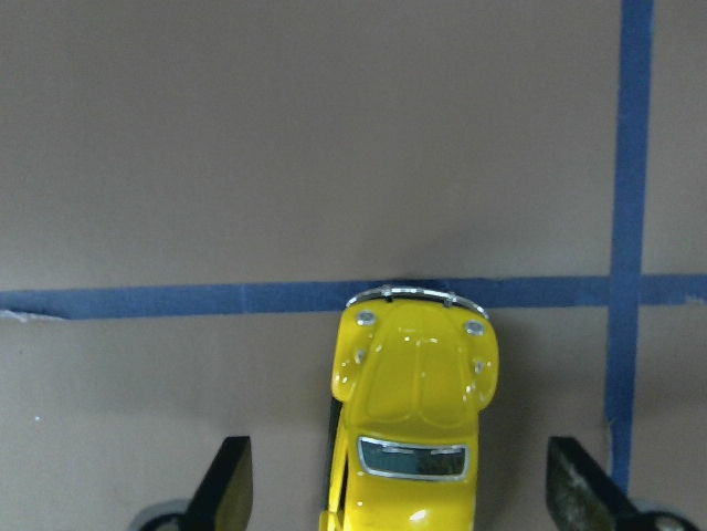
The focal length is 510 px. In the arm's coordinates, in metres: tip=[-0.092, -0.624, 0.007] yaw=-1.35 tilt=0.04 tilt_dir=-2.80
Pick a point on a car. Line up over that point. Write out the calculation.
Car: pixel (414, 415)
Spot straight below the gripper: (396, 450)
Error right in the image ≈ 0.003 m
Error up in the image ≈ 0.023 m
Image right, in the arm's axes = (cos(yaw), sin(yaw)) = (cos(-1.35), sin(-1.35)) = (0.219, -0.976)
Image up, in the arm's axes = (-sin(yaw), cos(yaw)) = (0.976, 0.219)
Move = error right × image right + error up × image up = 0.003 × (0.219, -0.976) + 0.023 × (0.976, 0.219) = (0.023, 0.002) m
Goal = tip + move = (-0.092, -0.624) + (0.023, 0.002) = (-0.069, -0.622) m
Length of the move = √(0.023² + 0.002²) = 0.023 m
Lined up to begin with (within 0.02 m)? 0.023 ≥ 0.02, so no
